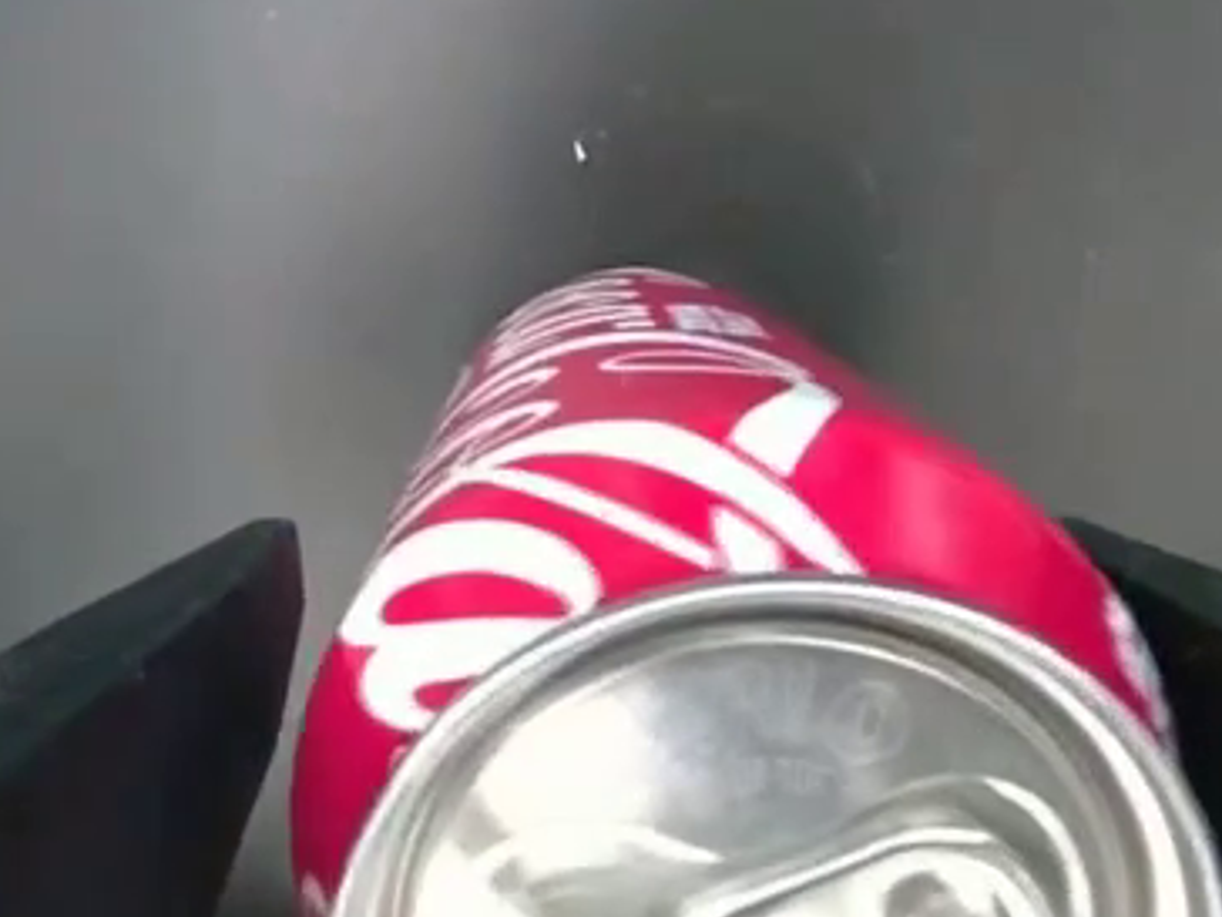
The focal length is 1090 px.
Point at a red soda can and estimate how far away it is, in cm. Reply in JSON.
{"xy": [686, 754], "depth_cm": 6.2}
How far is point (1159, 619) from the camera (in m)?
0.08
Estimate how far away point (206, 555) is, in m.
0.10
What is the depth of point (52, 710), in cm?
6.6
